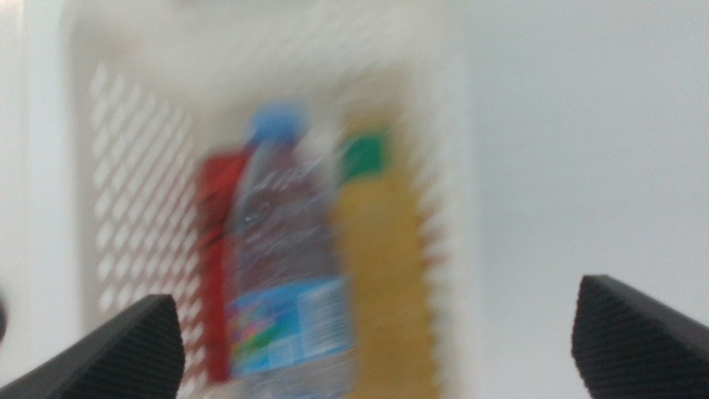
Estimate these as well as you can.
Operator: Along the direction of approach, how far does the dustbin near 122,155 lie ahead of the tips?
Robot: ~16 cm.
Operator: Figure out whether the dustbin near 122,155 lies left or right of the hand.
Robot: Left.
